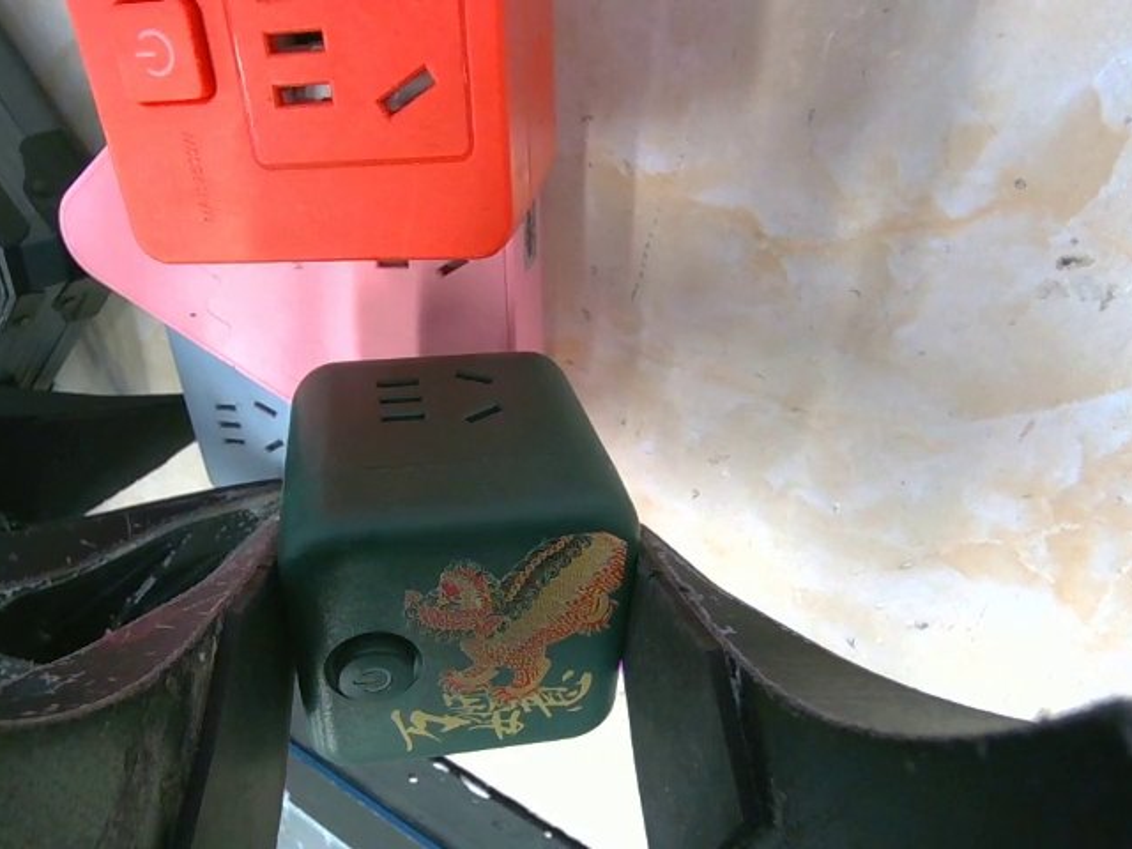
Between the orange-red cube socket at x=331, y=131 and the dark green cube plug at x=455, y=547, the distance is 6 cm.
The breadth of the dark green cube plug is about 5 cm.
